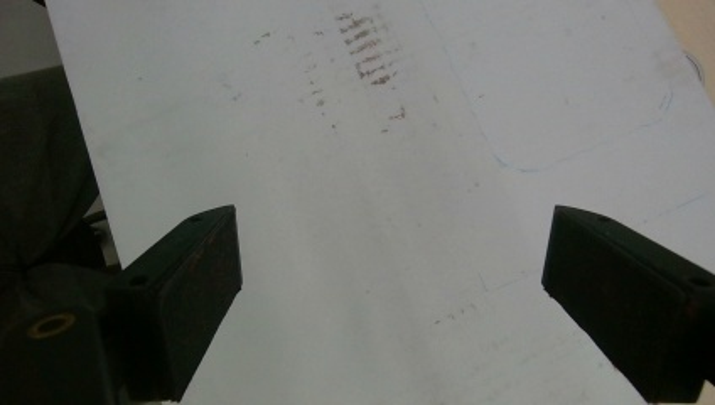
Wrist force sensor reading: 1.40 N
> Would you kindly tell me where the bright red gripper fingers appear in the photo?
The gripper fingers are black rather than bright red, and they appear at the lower left and lower right.
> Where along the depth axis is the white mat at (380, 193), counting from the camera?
around 29.1 cm
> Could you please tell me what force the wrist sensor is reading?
The wrist force sensor is reading 1.40 N.
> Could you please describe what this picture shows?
Two dark gripper fingers are open above a flat white surface with brown scuff marks and faint blue lines, with dark shapes along the left edge.
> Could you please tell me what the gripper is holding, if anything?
Nothing
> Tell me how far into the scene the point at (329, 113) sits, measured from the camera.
around 30.0 cm
